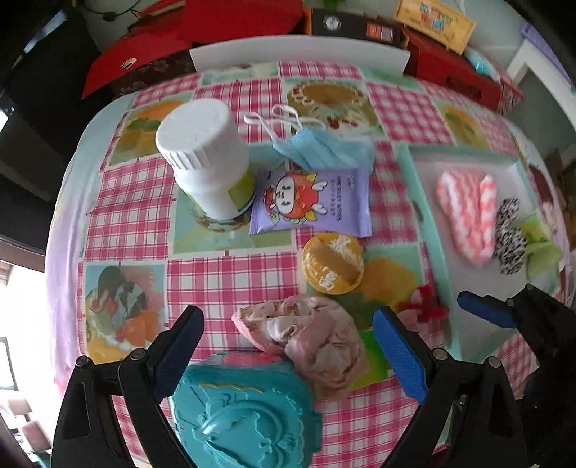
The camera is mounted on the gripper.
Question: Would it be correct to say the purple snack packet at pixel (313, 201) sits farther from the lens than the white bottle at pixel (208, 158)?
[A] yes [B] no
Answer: A

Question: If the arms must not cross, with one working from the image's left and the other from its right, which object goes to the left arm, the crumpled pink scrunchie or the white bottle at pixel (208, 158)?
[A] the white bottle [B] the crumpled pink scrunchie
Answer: A

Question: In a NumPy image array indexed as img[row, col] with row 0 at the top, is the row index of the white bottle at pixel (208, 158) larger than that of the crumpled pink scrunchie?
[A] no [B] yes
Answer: A

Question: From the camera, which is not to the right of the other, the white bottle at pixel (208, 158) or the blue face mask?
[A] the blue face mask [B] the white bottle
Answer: B

